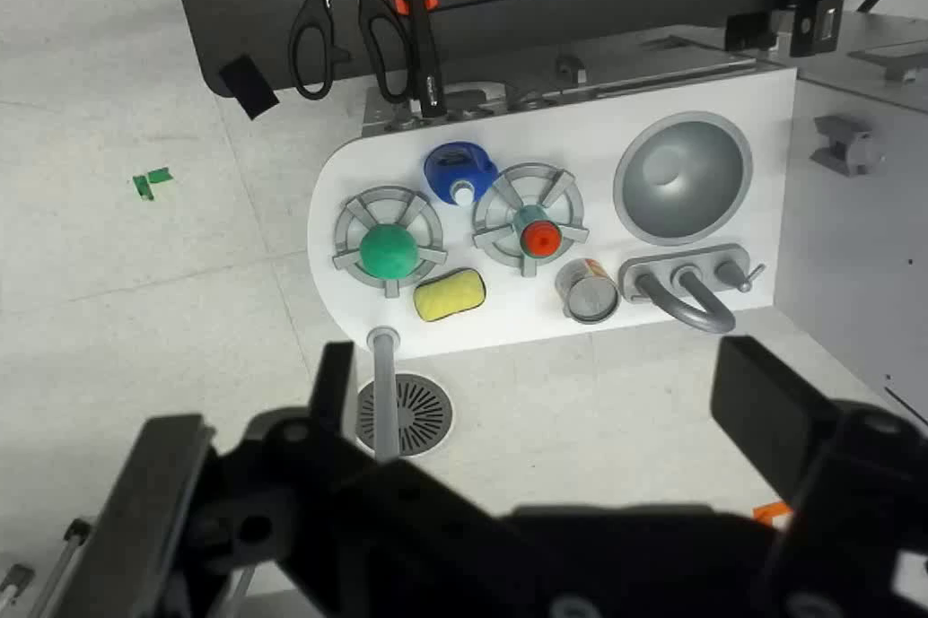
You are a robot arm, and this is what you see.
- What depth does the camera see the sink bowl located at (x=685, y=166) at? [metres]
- 0.812 m
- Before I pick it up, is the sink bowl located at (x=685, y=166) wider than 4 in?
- Yes
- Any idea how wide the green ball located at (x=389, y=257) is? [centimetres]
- 6.8 cm
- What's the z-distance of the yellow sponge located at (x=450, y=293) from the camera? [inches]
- 32.7 in
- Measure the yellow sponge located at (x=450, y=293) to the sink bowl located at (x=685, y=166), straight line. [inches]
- 13.0 in
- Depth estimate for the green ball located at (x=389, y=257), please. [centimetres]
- 77.9 cm
